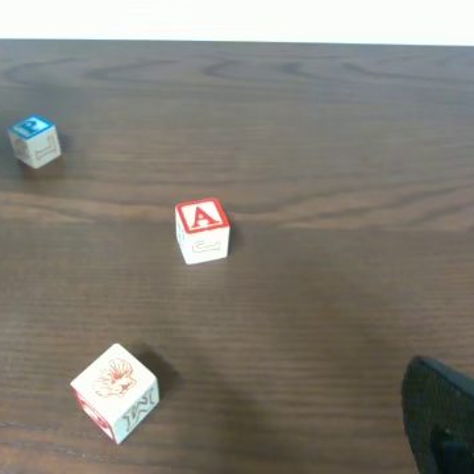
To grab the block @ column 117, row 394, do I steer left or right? left
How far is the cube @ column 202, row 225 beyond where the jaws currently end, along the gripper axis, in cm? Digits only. 18.4
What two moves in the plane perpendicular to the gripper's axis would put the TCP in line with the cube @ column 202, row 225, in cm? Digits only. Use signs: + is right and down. (0.8, 3.9)
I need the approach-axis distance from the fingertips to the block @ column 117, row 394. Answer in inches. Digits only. 3.1
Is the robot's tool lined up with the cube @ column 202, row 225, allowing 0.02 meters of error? no
